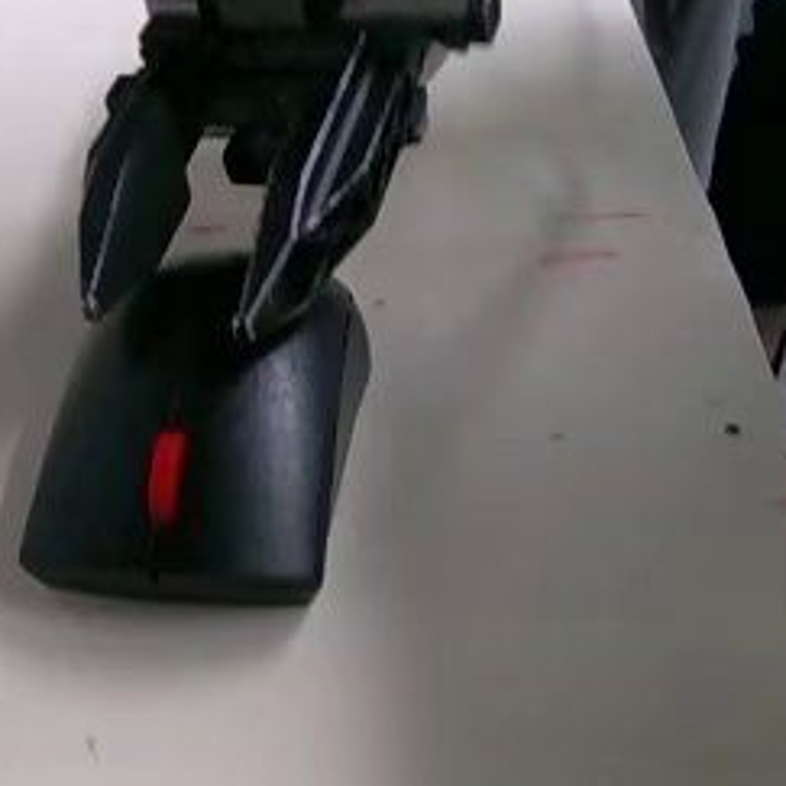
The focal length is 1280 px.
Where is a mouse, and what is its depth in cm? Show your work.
Position in the image: (192, 444)
Edges: (62, 404), (340, 466)
Apparent size = √((340 − 62)² + (466 − 404)²) = 285 px
Real size ≈ 5.8 cm
Depth = focal length × real size / apparent size = 1280 × 5.8 / 285 = 26.0 cm
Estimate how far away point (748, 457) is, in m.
0.26
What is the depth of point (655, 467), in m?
0.26
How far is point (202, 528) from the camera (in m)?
0.23
